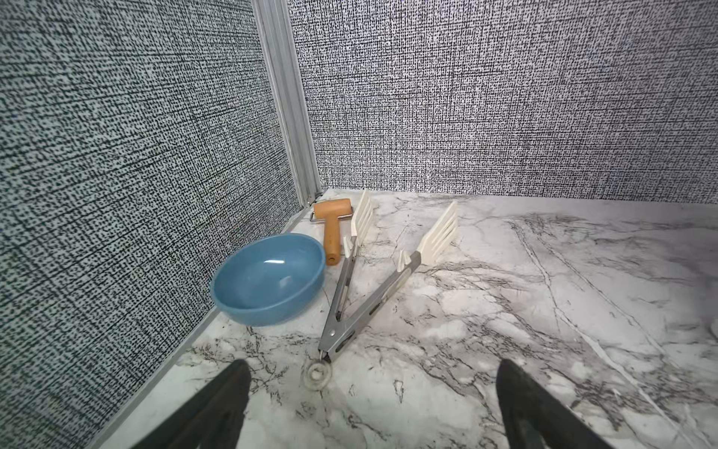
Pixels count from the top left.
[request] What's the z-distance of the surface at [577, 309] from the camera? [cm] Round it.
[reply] 24
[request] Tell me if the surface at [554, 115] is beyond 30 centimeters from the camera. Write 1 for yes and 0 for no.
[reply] 1
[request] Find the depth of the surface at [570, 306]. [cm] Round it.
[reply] 24
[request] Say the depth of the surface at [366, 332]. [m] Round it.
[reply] 0.23
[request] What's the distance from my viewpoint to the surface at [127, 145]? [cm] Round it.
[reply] 26
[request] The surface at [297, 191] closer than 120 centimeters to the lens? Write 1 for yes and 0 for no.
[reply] 1
